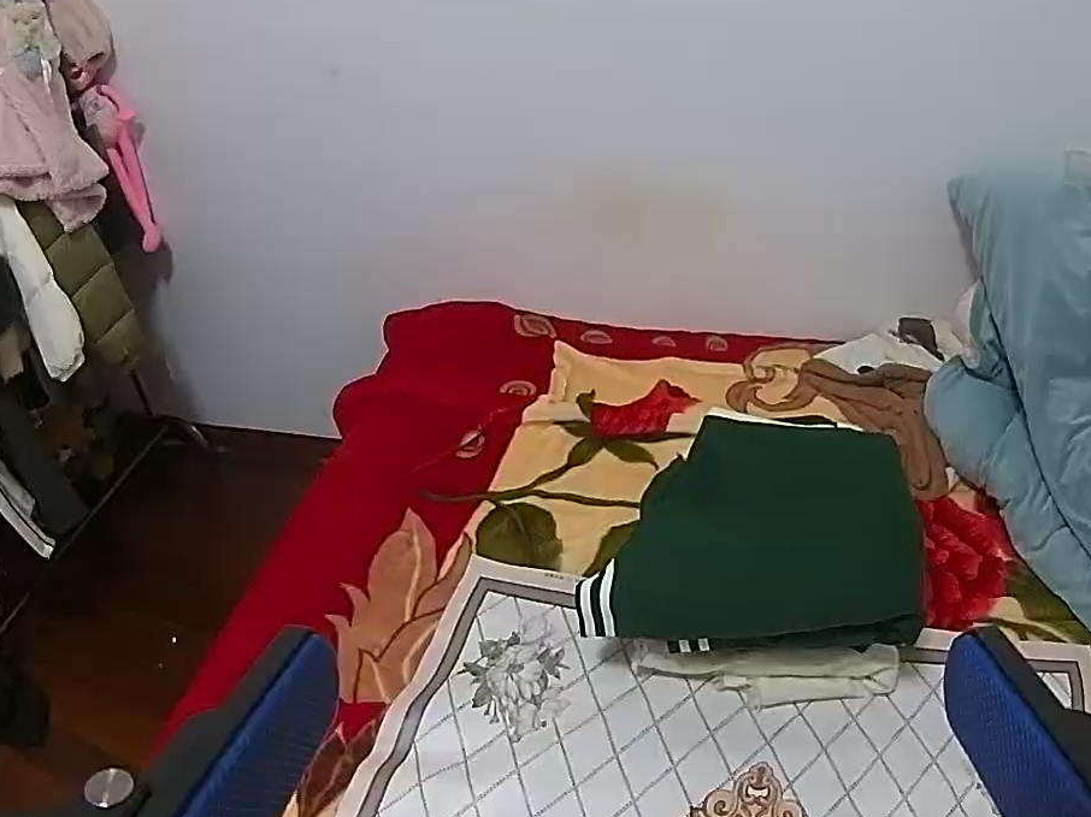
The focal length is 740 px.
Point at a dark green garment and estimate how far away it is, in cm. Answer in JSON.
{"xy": [782, 534], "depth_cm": 114.6}
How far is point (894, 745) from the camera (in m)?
1.071
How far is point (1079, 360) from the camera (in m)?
1.369
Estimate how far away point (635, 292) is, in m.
2.105
